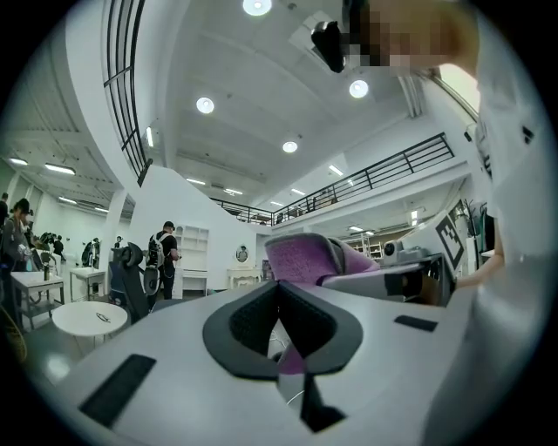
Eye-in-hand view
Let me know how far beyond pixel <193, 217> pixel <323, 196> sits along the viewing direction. 5.2 ft
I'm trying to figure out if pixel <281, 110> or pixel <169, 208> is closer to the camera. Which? pixel <169, 208>
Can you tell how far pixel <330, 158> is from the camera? 17.1 ft
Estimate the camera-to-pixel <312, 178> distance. 22.0 ft
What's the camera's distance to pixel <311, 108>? 11.6 ft
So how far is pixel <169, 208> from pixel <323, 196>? 16.6 ft
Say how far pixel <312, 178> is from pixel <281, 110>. 12.5 ft
